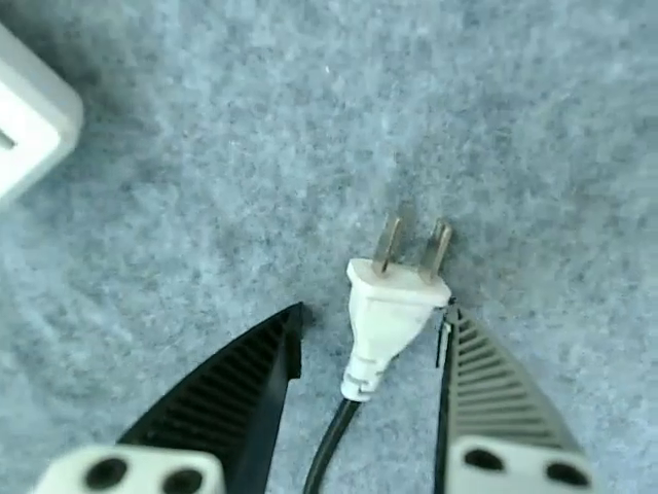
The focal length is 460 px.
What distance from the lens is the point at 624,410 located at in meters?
0.16

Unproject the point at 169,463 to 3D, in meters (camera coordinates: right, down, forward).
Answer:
(-0.025, 0.034, 0.074)

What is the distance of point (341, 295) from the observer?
12.2 cm

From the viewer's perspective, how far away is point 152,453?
0.248 feet

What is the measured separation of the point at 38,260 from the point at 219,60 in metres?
0.06

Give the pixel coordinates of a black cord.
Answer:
[331,440]

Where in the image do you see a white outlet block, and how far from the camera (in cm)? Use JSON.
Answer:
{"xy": [24, 124], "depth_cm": 7.2}

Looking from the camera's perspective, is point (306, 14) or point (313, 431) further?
point (313, 431)

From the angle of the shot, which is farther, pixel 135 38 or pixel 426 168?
pixel 426 168

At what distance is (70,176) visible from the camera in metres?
0.10

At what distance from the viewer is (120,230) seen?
0.340ft

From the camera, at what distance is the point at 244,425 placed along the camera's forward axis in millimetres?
88

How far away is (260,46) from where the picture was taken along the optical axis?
0.09m

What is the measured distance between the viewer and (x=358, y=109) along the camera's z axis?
9.8 centimetres

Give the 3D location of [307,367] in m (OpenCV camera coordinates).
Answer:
(-0.006, 0.035, 0.133)

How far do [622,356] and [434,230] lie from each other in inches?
3.35

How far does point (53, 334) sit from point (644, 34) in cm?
15.2

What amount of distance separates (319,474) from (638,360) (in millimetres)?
111

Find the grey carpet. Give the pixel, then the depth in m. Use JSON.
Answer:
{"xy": [206, 175], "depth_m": 0.100}

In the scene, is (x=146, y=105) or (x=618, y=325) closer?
(x=146, y=105)
